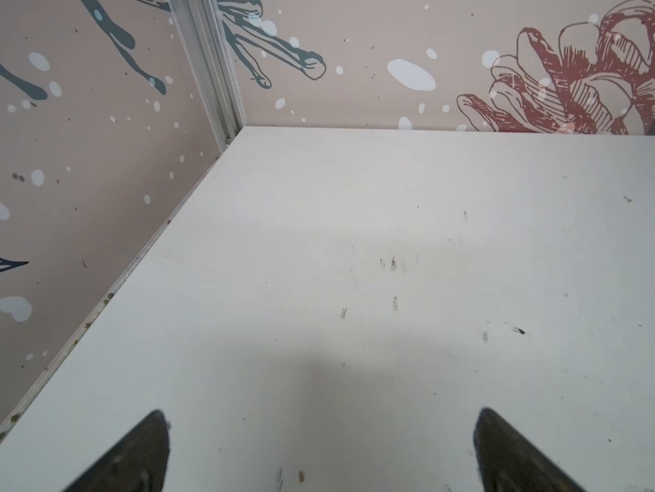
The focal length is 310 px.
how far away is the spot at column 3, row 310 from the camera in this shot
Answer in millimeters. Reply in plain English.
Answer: Seen from the camera, the spot at column 3, row 310 lies at a depth of 247 millimeters.
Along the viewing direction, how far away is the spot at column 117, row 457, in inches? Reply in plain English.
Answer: In this image, the depth of the spot at column 117, row 457 is roughly 2.9 inches.
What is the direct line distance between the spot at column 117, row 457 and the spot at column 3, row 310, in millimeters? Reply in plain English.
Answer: The real-world distance between the spot at column 117, row 457 and the spot at column 3, row 310 is approximately 275 millimeters.
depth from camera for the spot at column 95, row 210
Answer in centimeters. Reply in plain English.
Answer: The distance between the lens and the spot at column 95, row 210 is 31.3 centimeters.
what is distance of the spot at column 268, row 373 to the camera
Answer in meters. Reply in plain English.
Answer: The depth of the spot at column 268, row 373 is 0.215 meters.
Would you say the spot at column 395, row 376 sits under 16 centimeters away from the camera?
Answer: Nope
